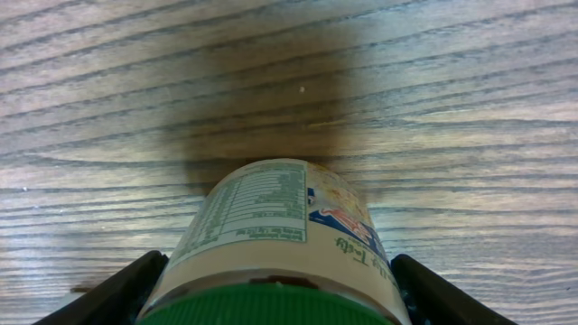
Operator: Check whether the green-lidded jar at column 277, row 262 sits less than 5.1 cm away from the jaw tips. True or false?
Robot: True
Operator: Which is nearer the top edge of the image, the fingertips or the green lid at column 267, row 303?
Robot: The fingertips
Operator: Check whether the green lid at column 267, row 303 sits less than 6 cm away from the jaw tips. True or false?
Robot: True
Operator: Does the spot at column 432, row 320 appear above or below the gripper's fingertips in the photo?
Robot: Below
